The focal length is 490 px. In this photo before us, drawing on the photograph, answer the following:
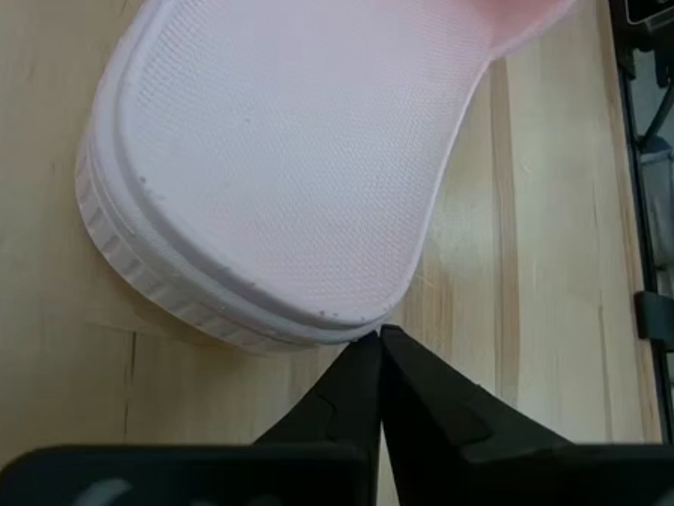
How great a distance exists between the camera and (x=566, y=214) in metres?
0.24

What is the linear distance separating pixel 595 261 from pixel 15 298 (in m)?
0.25

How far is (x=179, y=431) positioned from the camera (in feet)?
0.34

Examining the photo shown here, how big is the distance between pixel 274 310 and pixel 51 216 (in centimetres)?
4.9

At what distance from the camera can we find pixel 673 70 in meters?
0.32

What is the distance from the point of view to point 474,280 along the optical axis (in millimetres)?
182

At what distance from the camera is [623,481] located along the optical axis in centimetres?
3.5

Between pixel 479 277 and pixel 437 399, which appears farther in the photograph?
pixel 479 277

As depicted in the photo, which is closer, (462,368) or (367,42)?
(367,42)

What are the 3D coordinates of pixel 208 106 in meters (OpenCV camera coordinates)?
(-0.025, -0.028, 0.094)

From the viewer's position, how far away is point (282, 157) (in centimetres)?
10.3

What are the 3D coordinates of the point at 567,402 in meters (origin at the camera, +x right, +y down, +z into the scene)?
(0.098, 0.064, 0.206)

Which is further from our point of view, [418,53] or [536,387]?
[536,387]

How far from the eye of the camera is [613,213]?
278 millimetres

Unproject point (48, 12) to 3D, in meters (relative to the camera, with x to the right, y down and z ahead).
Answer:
(-0.063, -0.053, 0.106)

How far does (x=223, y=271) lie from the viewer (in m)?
0.09

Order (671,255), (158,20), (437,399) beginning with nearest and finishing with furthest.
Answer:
(437,399), (158,20), (671,255)

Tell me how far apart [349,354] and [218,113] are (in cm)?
5.3

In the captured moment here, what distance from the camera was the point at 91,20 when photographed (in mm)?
112

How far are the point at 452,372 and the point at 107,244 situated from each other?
0.07m

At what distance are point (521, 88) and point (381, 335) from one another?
187 millimetres

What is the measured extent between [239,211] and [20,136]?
4.8 centimetres

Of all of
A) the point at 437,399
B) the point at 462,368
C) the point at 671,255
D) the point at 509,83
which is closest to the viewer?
the point at 437,399
